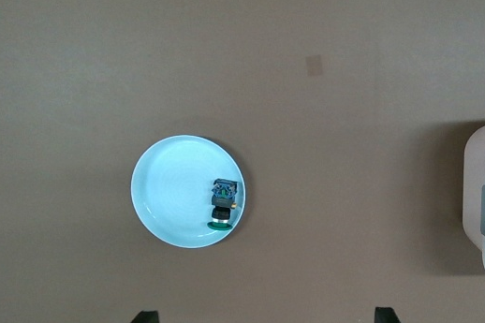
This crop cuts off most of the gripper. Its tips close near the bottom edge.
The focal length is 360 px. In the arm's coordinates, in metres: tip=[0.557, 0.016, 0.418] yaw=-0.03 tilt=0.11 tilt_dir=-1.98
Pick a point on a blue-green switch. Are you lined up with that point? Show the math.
Blue-green switch: at (224, 205)
Where the gripper would land: (297, 165)
Gap right in the image ≈ -0.114 m
Gap up in the image ≈ -0.056 m
Image right, in the arm's axes = (cos(yaw), sin(yaw)) = (cos(-0.03), sin(-0.03)) = (1.000, -0.030)
Image up, in the arm's axes = (-sin(yaw), cos(yaw)) = (0.030, 1.000)
Move = gap right * image right + gap up * image up = -0.114 * (1.000, -0.030) + (-0.056) * (0.030, 1.000) = (-0.116, -0.053) m
Goal = tip + move = (0.557, 0.016) + (-0.116, -0.053) = (0.441, -0.037) m
Distance to move = sqrt((-0.116)^2 + (-0.053)^2) = 0.128 m
Lined up (within 0.02 m)? 0.128 >= 0.02, so no
